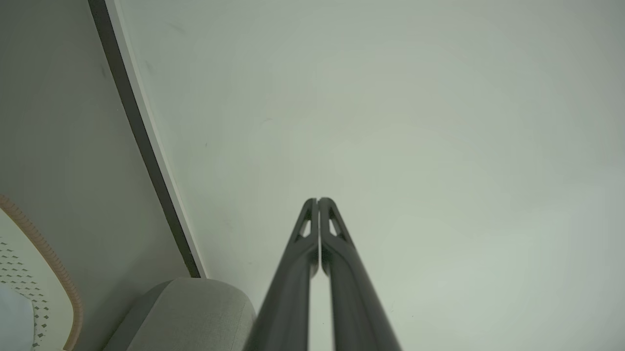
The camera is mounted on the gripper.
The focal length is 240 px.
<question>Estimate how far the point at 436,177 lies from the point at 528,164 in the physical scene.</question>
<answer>About 10.2 inches</answer>
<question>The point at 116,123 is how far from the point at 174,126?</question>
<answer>About 5.3 inches</answer>
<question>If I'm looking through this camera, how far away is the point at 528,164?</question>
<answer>About 26.1 inches</answer>
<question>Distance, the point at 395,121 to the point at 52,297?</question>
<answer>About 29.7 inches</answer>
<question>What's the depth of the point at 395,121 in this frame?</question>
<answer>About 24.7 inches</answer>
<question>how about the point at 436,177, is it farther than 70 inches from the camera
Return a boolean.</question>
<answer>False</answer>
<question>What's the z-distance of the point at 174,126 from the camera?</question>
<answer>About 25.7 inches</answer>
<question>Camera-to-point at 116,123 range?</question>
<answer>About 23.8 inches</answer>
